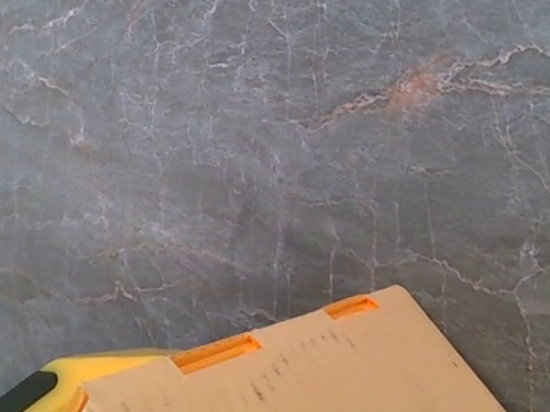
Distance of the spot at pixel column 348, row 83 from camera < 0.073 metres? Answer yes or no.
no
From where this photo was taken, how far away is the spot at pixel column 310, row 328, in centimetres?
Roughly 13.5 centimetres.
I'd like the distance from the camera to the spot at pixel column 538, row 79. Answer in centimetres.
13.9 centimetres or so.
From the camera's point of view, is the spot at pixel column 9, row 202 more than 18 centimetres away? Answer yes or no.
yes
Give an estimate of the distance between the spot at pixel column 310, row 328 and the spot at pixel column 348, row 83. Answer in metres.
Somewhere around 0.075 metres.
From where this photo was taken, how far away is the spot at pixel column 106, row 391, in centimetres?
That's 10.1 centimetres.
